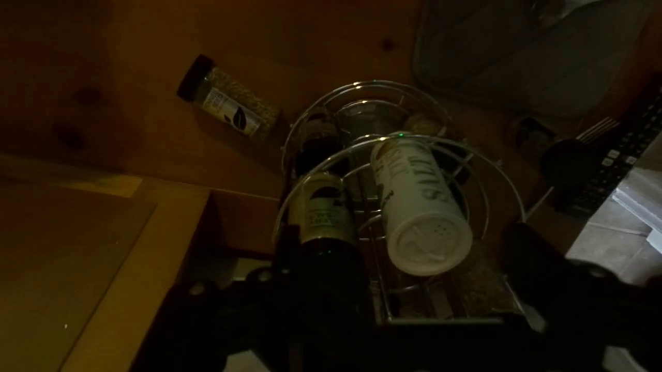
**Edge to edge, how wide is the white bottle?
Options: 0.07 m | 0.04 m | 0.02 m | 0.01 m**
0.04 m

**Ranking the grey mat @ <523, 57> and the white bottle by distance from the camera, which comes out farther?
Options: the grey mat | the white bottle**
the grey mat

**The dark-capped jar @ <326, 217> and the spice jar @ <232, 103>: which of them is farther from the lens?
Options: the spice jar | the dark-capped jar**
the spice jar

